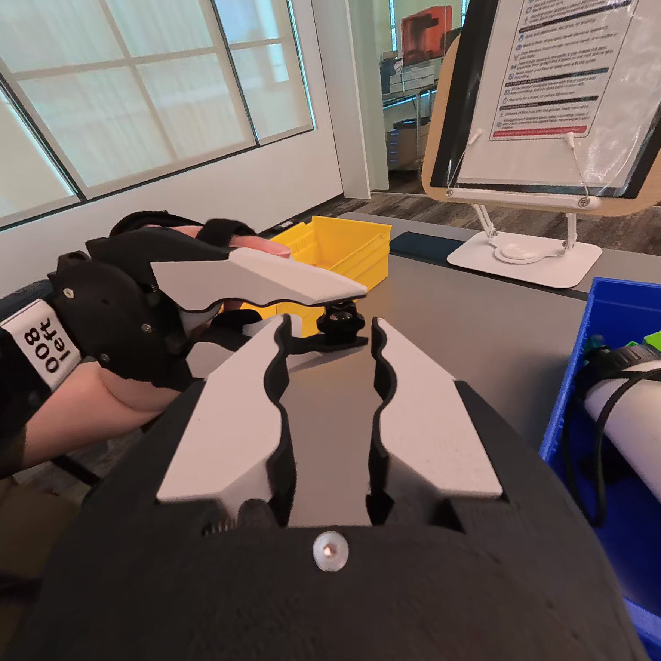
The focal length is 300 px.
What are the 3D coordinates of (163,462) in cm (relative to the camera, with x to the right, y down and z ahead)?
(-3.8, 3.0, 6.8)

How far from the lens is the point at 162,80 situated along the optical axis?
7.767ft

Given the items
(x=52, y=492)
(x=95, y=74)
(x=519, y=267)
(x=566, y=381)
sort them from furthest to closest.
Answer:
1. (x=95, y=74)
2. (x=52, y=492)
3. (x=519, y=267)
4. (x=566, y=381)

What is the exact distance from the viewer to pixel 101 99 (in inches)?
85.91

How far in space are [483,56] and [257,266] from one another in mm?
549

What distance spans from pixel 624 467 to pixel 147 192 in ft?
9.971

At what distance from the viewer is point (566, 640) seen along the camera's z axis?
0.039 metres

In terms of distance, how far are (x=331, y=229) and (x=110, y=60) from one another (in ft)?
8.712

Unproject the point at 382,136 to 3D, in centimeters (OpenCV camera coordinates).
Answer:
(57.5, -211.8, 337.6)

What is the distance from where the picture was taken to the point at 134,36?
2197 millimetres

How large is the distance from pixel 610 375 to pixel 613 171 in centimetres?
29.9

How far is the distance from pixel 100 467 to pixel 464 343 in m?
1.597

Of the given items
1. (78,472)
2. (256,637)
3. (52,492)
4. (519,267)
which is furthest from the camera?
(52,492)

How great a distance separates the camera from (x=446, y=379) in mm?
92

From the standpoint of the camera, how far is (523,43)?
0.414 meters

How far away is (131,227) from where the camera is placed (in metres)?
0.186

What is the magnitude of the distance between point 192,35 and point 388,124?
2081 millimetres

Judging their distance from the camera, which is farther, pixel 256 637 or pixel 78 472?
pixel 78 472

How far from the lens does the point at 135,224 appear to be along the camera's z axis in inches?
7.34

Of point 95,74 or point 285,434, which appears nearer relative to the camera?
point 285,434

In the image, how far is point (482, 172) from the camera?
48.2 cm

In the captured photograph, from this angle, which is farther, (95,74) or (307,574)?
(95,74)

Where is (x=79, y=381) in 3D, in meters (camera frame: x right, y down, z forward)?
(-0.304, 0.063, 0.370)
